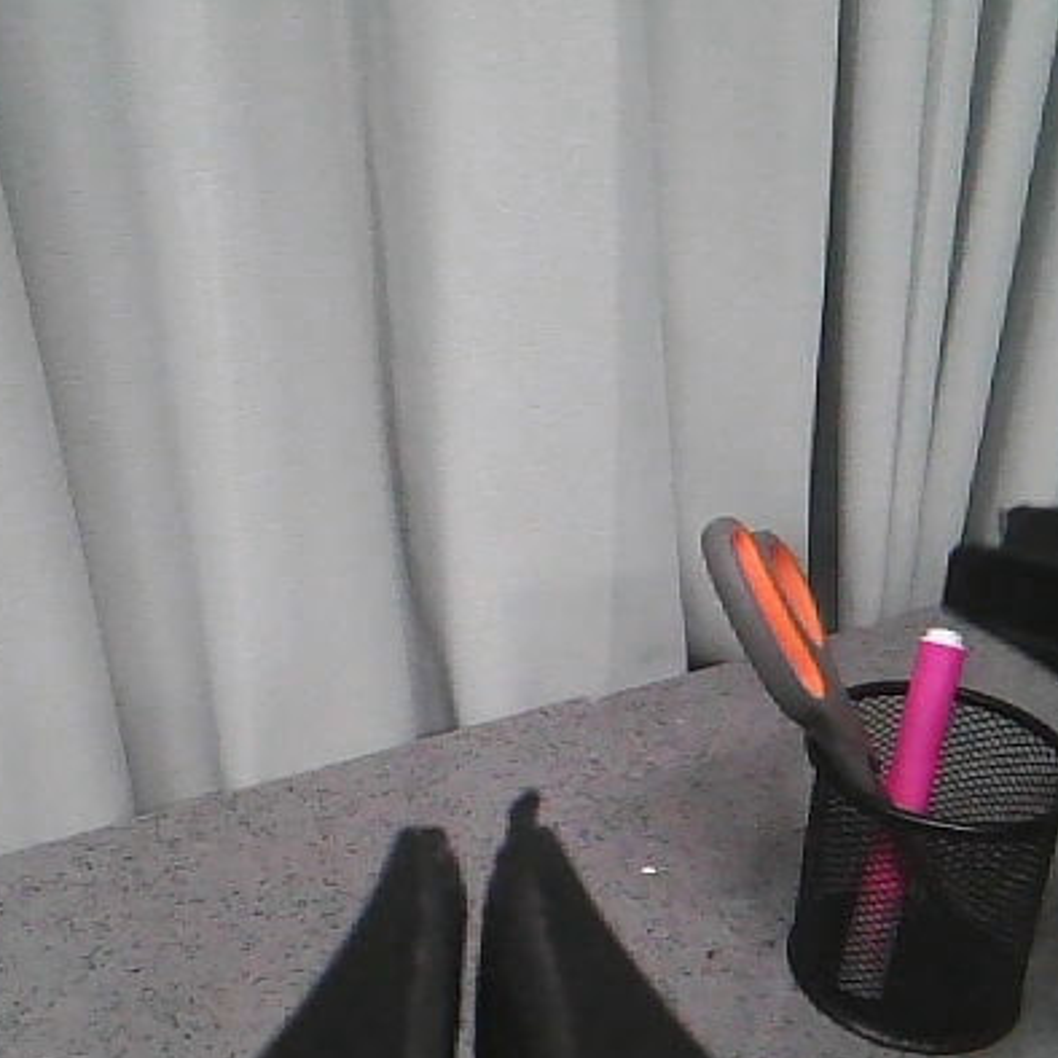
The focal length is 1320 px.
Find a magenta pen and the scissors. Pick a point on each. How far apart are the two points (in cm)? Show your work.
Magenta pen: at (933, 694), depth ≈ 41.3 cm
Scissors: at (753, 565), depth ≈ 42.2 cm
Difference in the image plane ≈ 6.7 cm
Depth difference = 42.2 − 41.3 = 0.9 cm
Straight-line distance = √(difference in the image plane² + depth difference²) = √(6.7² + 0.9²) = 6.8 cm
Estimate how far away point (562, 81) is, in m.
0.510
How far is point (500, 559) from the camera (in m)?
0.605
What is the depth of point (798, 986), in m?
0.476
